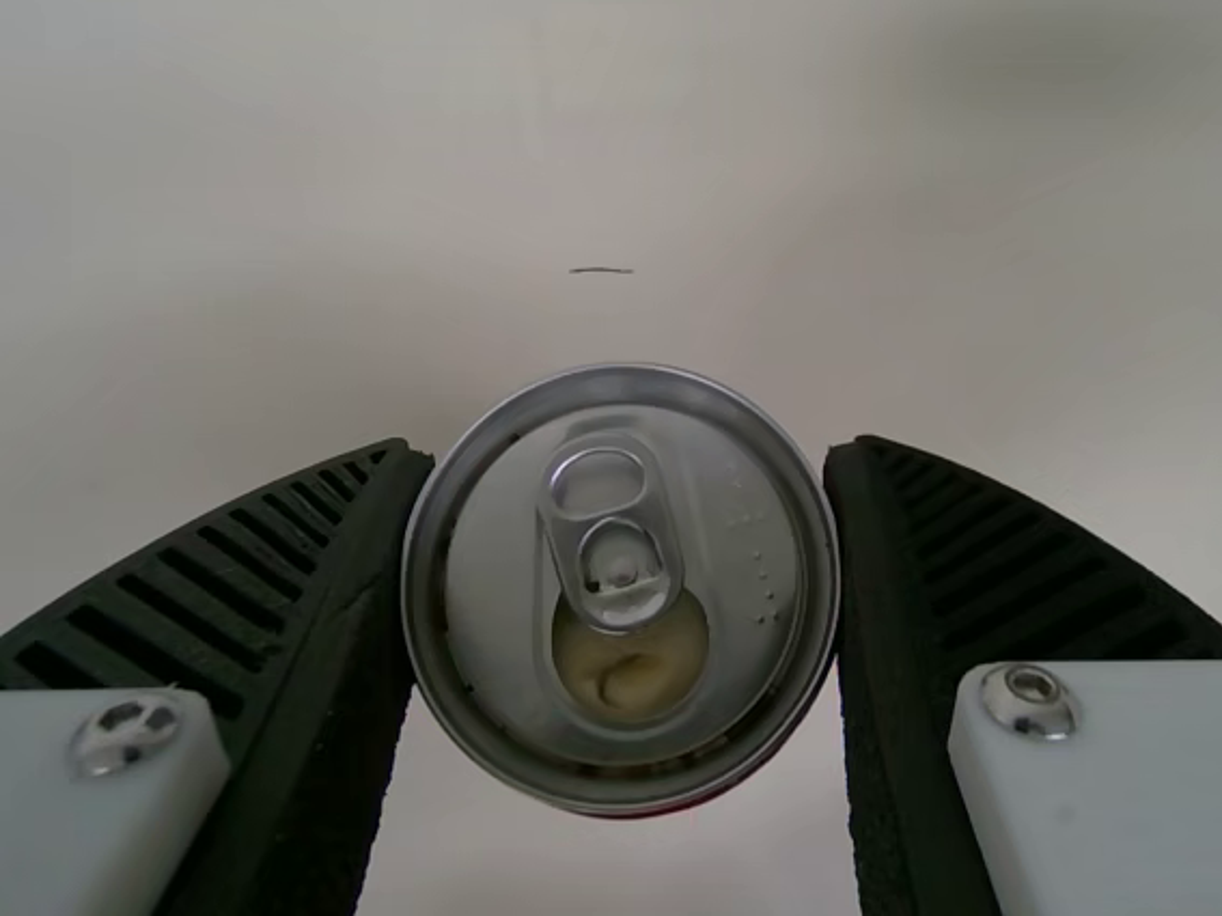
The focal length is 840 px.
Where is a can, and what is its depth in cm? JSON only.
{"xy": [736, 526], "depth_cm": 11.0}
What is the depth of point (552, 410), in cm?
11.6
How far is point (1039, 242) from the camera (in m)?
0.343
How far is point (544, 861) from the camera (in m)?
0.262
